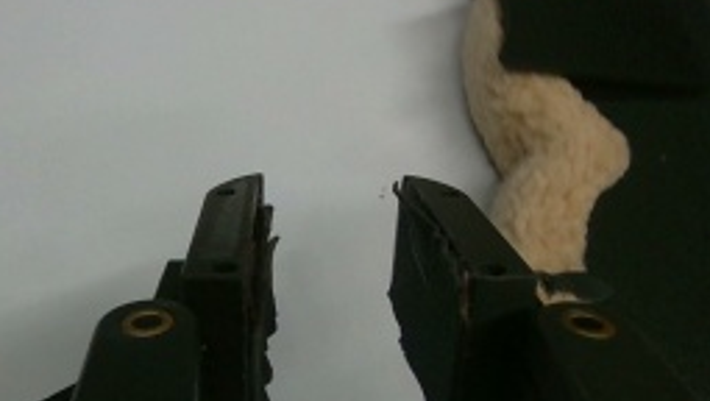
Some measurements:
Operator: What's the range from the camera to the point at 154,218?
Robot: Roughly 17.2 centimeters
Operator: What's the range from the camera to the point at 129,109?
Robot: Roughly 19.1 centimeters
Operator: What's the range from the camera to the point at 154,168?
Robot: Roughly 18.1 centimeters
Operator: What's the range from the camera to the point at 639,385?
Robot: Roughly 6.6 centimeters
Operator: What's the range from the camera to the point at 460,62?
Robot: Roughly 23.5 centimeters
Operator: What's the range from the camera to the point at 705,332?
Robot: Roughly 17.8 centimeters
